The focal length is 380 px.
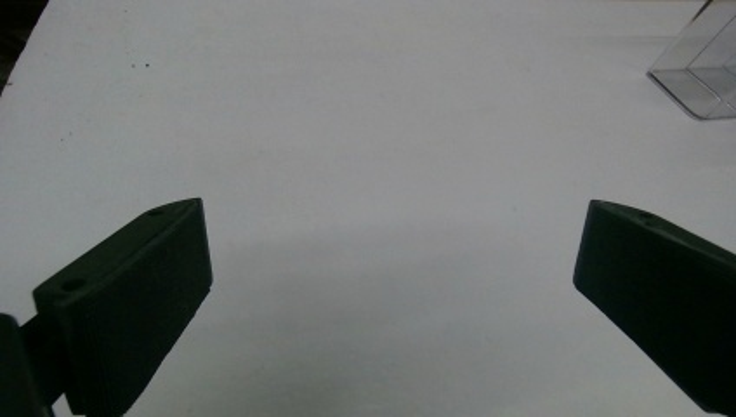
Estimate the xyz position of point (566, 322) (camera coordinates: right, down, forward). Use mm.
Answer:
(87, 50, 165)

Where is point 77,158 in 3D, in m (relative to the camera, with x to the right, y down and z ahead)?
(-0.138, -0.024, 0.177)

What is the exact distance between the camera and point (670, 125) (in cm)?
26.5

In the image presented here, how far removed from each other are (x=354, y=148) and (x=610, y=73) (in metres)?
0.230

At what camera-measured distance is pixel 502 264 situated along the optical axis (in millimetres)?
177

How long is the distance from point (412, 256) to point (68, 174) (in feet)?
0.531

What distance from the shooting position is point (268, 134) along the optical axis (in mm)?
204

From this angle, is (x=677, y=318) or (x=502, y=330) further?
(x=502, y=330)

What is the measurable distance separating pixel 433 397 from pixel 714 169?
245 millimetres

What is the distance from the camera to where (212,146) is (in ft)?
0.635

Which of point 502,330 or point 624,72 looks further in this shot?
point 624,72

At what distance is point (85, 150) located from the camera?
180 mm

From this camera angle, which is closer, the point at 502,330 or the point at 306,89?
the point at 502,330

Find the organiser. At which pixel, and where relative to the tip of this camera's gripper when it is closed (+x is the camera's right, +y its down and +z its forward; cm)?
(700,73), offset (22.4, -9.7, 15.2)

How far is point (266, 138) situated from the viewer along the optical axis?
0.664 feet

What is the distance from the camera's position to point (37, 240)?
151mm

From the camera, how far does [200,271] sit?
0.277 feet

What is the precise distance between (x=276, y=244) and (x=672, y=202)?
0.226m
